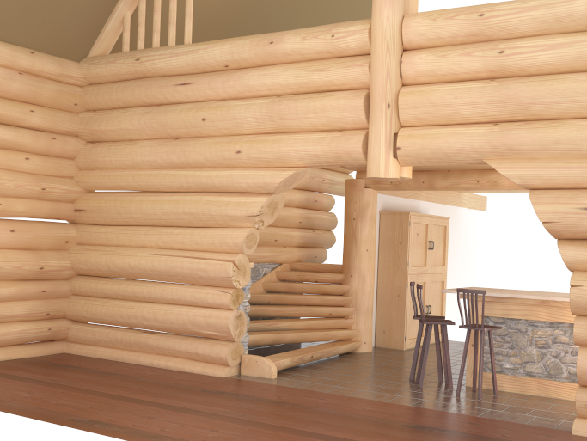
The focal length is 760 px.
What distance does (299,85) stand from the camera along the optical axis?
9.65 metres

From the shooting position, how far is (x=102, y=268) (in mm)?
11234

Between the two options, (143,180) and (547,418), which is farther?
(143,180)

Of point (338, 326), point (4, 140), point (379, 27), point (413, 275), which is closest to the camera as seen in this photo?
point (379, 27)

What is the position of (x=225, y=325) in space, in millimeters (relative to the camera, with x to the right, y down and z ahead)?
(-885, 1372, 9953)

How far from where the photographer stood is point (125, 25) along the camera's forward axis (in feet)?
37.9

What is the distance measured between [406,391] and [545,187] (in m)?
3.13

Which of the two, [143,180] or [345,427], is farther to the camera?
[143,180]

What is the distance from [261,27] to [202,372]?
6706 mm

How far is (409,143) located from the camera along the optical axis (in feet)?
28.4

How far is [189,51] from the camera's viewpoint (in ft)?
34.8

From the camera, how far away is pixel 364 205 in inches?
503

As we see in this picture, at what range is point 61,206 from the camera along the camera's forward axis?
11616mm

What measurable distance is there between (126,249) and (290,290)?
2982 millimetres

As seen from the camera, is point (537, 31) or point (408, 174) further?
point (408, 174)

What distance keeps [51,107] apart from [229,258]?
3689 millimetres

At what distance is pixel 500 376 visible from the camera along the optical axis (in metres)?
9.62

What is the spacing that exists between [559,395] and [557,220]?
274 cm

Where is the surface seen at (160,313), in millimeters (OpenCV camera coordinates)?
(-1848, 1293, 10639)

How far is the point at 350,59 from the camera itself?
9283 millimetres

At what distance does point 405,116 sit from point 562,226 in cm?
222

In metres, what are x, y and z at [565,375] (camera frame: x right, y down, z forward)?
(3.37, 1.92, 9.23)

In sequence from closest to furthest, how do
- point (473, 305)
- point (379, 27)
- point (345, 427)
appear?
1. point (345, 427)
2. point (379, 27)
3. point (473, 305)
